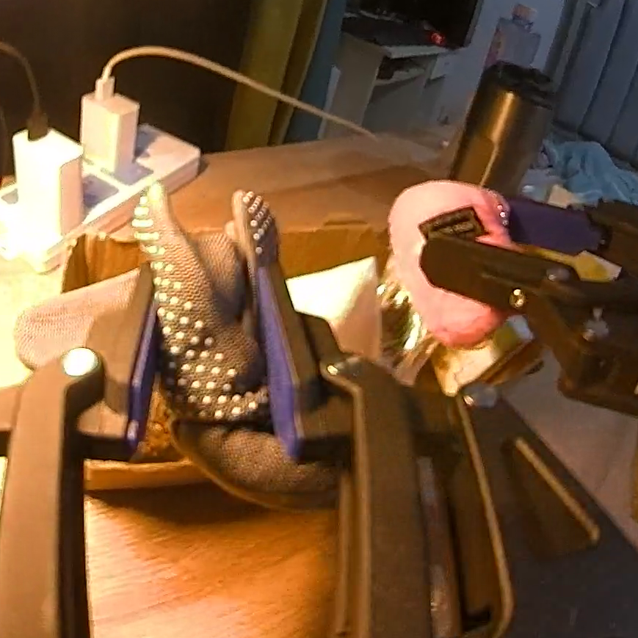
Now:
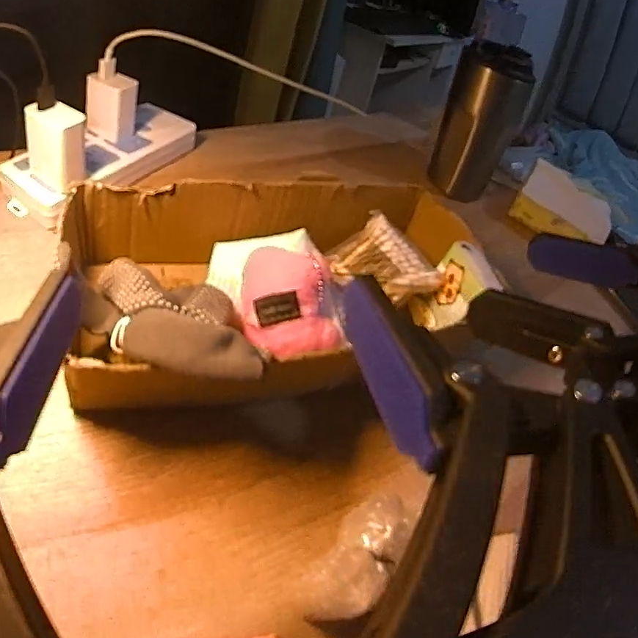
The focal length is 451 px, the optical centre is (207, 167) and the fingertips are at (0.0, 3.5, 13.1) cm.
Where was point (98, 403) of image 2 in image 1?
[112, 488]
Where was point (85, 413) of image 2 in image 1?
[97, 494]
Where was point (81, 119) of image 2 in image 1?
[78, 152]
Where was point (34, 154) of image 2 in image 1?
[24, 187]
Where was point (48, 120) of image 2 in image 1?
[40, 153]
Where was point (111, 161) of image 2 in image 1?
[109, 194]
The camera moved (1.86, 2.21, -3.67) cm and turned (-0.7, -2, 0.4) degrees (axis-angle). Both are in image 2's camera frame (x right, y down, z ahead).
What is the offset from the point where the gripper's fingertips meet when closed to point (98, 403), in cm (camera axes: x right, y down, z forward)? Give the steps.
Match in image 1: (112, 488)
Lens distortion: too large to triangulate
Depth ≈ 20.0 cm
Right of the camera ≈ -5.5 cm
Down from the camera ≈ 11.9 cm
From the fingertips = (right, down, depth) − fingertips = (-5.5, 11.9, 20.0) − (0.0, 3.5, 13.1) = (-5.5, 8.4, 6.9) cm
Is that point where the fingertips would close? no
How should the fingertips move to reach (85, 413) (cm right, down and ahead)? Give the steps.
Match in image 1: (97, 494)
Lens distortion: too large to triangulate
Depth ≈ 20.9 cm
Right of the camera ≈ -6.5 cm
Down from the camera ≈ 13.2 cm
From the fingertips = (right, down, depth) − fingertips = (-6.5, 13.2, 20.9) − (0.0, 3.5, 13.1) = (-6.5, 9.7, 7.8) cm
Is that point where the fingertips would close? no
